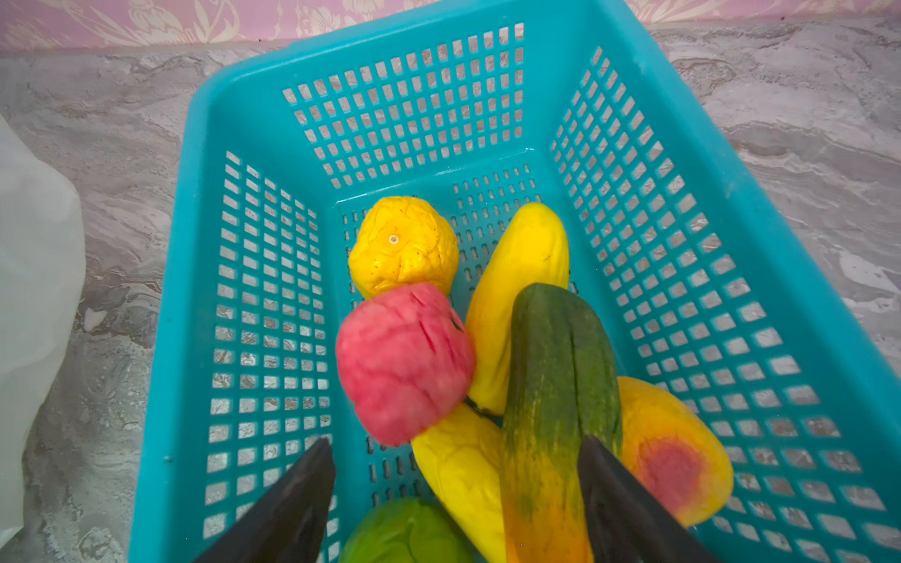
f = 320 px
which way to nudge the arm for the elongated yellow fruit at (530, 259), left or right Easy: right.
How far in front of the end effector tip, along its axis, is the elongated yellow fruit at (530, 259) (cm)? Around 12.2 centimetres forward.
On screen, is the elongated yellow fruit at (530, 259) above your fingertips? Yes.
